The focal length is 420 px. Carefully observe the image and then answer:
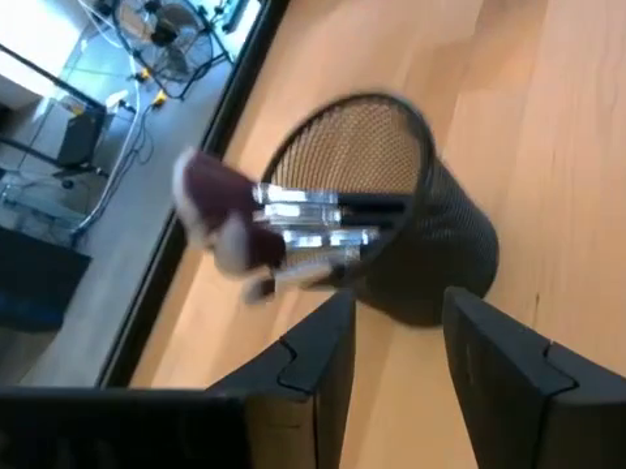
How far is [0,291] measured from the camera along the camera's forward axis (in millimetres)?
2581

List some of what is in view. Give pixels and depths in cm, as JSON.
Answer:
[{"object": "cup", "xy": [450, 248], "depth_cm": 18.1}]

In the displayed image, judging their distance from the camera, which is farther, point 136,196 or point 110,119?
point 110,119

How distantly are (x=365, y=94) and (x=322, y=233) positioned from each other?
66mm

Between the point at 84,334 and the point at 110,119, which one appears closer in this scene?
the point at 84,334

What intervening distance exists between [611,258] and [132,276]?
2.567 metres

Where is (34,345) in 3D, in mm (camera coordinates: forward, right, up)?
(2882, -1784, -720)

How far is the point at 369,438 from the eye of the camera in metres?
0.223

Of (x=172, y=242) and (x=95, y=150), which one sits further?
(x=95, y=150)

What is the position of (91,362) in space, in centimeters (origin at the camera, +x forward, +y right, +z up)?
(235.7, -117.1, -68.6)

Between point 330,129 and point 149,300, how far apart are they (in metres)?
0.274

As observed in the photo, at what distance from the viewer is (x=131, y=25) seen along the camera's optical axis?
2.658 meters

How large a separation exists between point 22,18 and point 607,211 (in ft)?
17.326

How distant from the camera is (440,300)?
0.659 feet

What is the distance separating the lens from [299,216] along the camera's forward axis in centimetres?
17.8

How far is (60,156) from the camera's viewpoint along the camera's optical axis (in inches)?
132.72

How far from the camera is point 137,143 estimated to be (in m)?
3.197

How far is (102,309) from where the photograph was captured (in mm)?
2531
